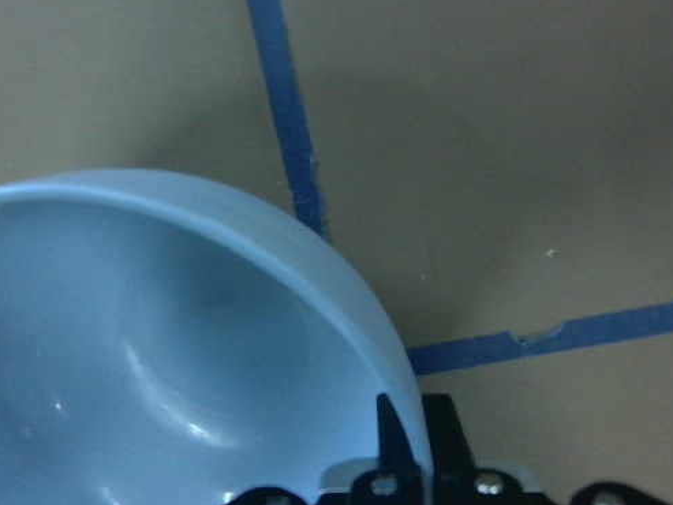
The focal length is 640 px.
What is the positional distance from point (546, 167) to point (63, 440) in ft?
0.550

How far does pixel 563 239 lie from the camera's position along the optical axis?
20.1 cm

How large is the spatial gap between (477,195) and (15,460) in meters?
0.157

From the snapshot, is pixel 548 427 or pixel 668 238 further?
pixel 548 427

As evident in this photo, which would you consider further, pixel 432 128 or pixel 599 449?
pixel 599 449

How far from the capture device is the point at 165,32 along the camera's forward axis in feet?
0.661

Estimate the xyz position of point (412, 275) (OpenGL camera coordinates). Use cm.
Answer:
(2.5, -0.7, -21.1)

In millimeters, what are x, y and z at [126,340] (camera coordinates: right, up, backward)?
(-65, -27, -201)

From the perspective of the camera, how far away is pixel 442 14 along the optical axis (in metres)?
0.187

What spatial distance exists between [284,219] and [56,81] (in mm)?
99

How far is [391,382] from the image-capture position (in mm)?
146

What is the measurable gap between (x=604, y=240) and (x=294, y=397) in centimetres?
10.9

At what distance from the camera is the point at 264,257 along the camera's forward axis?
0.491 ft

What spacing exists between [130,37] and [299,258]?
0.102 metres

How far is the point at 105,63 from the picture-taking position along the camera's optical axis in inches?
8.16

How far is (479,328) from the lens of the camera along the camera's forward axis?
21.3 centimetres

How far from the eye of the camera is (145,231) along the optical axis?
181 millimetres

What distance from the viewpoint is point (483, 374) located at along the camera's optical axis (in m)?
0.217

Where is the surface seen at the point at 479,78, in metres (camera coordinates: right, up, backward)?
(0.044, 0.053, -0.191)

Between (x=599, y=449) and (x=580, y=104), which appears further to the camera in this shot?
(x=599, y=449)

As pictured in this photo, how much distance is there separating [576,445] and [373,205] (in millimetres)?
108
